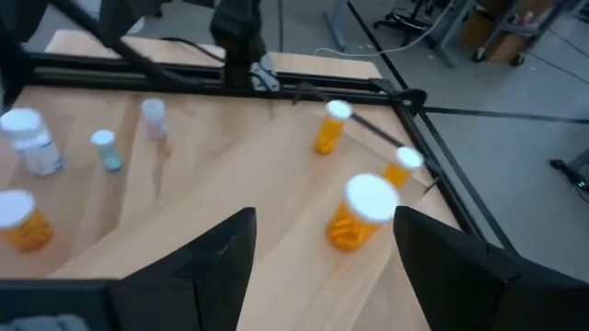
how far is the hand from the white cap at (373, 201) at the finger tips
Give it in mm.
The gap from the gripper tips to the white cap at (373, 201) is around 134 millimetres.
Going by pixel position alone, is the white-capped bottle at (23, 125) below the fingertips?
No.
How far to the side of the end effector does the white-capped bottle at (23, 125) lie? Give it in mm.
The left/right displacement of the white-capped bottle at (23, 125) relative to the tool tip is 339 millimetres left.
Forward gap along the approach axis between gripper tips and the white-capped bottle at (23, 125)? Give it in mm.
The forward distance from the fingertips along the tool axis to the white-capped bottle at (23, 125) is 253 millimetres.
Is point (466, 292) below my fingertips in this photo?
Yes.
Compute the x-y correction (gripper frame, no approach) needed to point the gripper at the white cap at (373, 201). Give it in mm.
The alignment correction needed for the white cap at (373, 201) in the gripper's frame is 50 millimetres right and 52 millimetres down.
